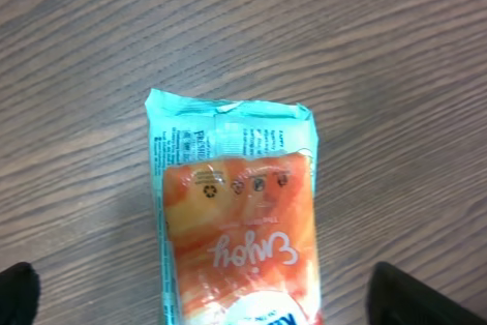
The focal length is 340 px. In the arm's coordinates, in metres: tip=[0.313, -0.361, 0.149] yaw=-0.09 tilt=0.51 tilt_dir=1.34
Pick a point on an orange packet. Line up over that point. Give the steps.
Orange packet: at (239, 200)
Spot straight below the gripper: (190, 264)
Offset right in the picture ≈ 0.016 m
Offset up in the picture ≈ 0.022 m
Picture right, in the arm's axes = (cos(yaw), sin(yaw)) = (cos(-0.09), sin(-0.09)) = (0.996, -0.090)
Picture up, in the arm's axes = (-sin(yaw), cos(yaw)) = (0.090, 0.996)
Move = offset right · picture right + offset up · picture up = 0.016 · (0.996, -0.090) + 0.022 · (0.090, 0.996) = (0.018, 0.020) m
New position = tip + move = (0.313, -0.361) + (0.018, 0.020) = (0.331, -0.341) m
Distance to move = √(0.018² + 0.020²) = 0.027 m
Lined up before moving (within 0.02 m)? 0.027 ≥ 0.02, so no
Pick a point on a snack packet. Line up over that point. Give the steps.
Snack packet: at (204, 130)
Spot straight below the gripper: (190, 264)
Offset right in the picture ≈ 0.007 m
Offset up in the picture ≈ 0.050 m
Picture right, in the arm's axes = (cos(yaw), sin(yaw)) = (cos(-0.09), sin(-0.09)) = (0.996, -0.090)
Picture up, in the arm's axes = (-sin(yaw), cos(yaw)) = (0.090, 0.996)
Move = offset right · picture right + offset up · picture up = 0.007 · (0.996, -0.090) + 0.050 · (0.090, 0.996) = (0.011, 0.049) m
New position = tip + move = (0.313, -0.361) + (0.011, 0.049) = (0.324, -0.312) m
Distance to move = √(0.011² + 0.049²) = 0.050 m
Lined up before moving (within 0.02 m)? 0.050 ≥ 0.02, so no
